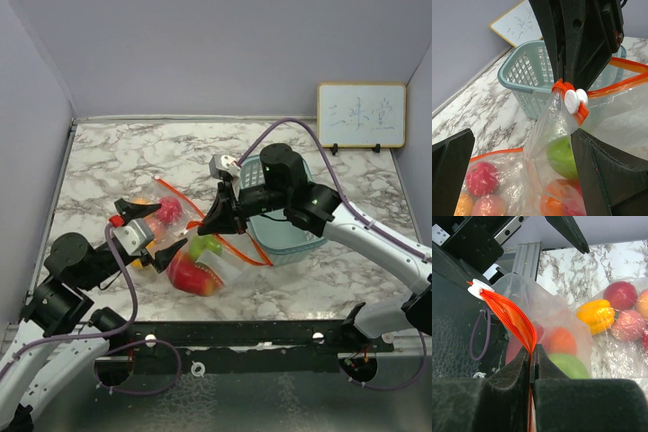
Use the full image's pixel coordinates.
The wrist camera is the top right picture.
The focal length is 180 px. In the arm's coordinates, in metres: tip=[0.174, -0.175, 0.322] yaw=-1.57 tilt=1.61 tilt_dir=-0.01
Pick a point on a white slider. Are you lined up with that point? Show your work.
White slider: pixel (574, 100)
Where the gripper would land if lowered vertically: (563, 214)
Error right in the picture ≈ 0.045 m
Error up in the picture ≈ -0.003 m
Picture right, in the arm's axes = (cos(yaw), sin(yaw)) = (cos(-1.57), sin(-1.57)) = (0.001, -1.000)
Picture up, in the arm's axes = (-sin(yaw), cos(yaw)) = (1.000, 0.001)
Move = error right × picture right + error up × picture up = 0.045 × (0.001, -1.000) + (-0.003) × (1.000, 0.001) = (-0.003, -0.045) m
Goal = tip + move = (0.174, -0.175) + (-0.003, -0.045) = (0.171, -0.220) m
Distance to move = √((-0.003)² + (-0.045)²) = 0.045 m
Lined up (within 0.02 m)? 0.045 ≥ 0.02, so no
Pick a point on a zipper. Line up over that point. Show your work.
Zipper: pixel (627, 81)
Where the gripper would land if lowered vertically: (563, 214)
Error right in the picture ≈ 0.108 m
Error up in the picture ≈ 0.057 m
Picture right, in the arm's axes = (cos(yaw), sin(yaw)) = (cos(-1.57), sin(-1.57)) = (0.001, -1.000)
Picture up, in the arm's axes = (-sin(yaw), cos(yaw)) = (1.000, 0.001)
Move = error right × picture right + error up × picture up = 0.108 × (0.001, -1.000) + 0.057 × (1.000, 0.001) = (0.057, -0.108) m
Goal = tip + move = (0.174, -0.175) + (0.057, -0.108) = (0.231, -0.283) m
Distance to move = √(0.057² + (-0.108)²) = 0.122 m
Lined up to begin with (within 0.02 m)? 0.122 ≥ 0.02, so no
